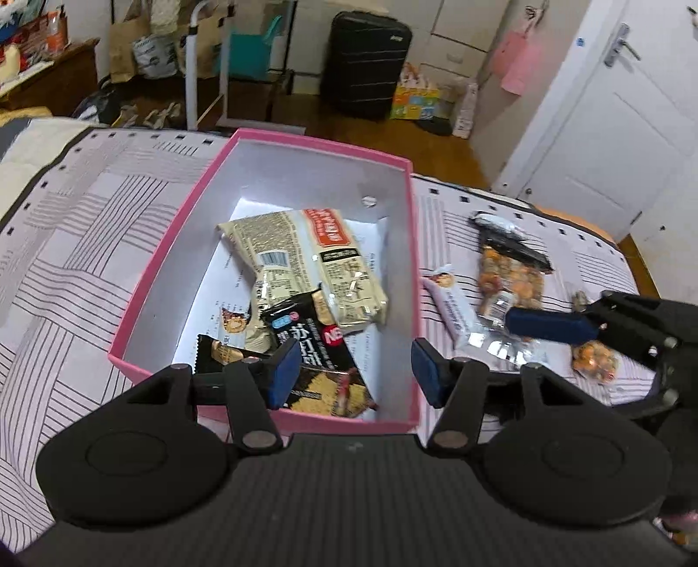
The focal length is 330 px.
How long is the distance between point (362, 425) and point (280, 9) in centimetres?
166.3

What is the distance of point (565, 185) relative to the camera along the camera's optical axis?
50.09 inches

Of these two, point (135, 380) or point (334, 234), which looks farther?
point (334, 234)

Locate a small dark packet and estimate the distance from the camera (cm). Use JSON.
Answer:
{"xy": [218, 353], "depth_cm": 23.3}

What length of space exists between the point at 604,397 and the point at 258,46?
153.9 centimetres

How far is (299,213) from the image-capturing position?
34.9cm

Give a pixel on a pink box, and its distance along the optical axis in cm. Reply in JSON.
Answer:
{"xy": [183, 227], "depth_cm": 25.1}

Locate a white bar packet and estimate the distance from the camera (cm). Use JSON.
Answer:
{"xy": [454, 305], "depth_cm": 34.4}

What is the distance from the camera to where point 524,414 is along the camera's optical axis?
0.06m

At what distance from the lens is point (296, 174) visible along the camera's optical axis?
0.38 meters

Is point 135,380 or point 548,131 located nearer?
point 135,380

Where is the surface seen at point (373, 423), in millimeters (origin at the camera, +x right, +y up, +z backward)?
(12, -89, -173)

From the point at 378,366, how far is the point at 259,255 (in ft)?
0.48

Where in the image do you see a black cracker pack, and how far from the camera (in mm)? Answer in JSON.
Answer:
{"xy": [314, 353], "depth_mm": 256}

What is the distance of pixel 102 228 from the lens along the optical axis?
1.057 ft

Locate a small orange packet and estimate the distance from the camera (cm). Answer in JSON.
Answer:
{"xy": [596, 360], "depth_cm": 32.8}

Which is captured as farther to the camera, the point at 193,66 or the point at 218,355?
the point at 193,66

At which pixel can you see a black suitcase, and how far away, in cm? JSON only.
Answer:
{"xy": [367, 66], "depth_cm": 126.6}

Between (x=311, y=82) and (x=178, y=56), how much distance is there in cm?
70.7

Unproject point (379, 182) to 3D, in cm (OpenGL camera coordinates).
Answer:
(3.1, 10.2, -37.5)

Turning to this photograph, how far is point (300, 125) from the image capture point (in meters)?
1.36

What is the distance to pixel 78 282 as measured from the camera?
0.27 meters

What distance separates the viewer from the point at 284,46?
1255mm
